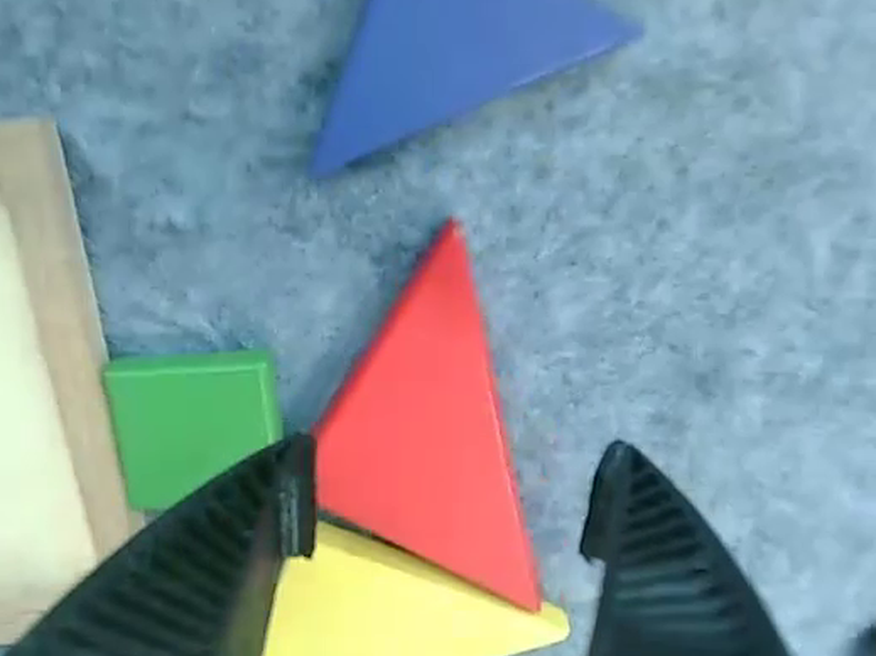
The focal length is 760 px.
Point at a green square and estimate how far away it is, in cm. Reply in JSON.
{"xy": [193, 422], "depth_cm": 16.0}
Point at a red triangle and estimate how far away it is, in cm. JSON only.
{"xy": [422, 415], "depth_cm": 15.8}
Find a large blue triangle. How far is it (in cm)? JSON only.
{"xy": [453, 34], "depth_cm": 13.2}
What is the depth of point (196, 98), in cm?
14.6
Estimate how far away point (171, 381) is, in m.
0.16
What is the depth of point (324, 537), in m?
0.17
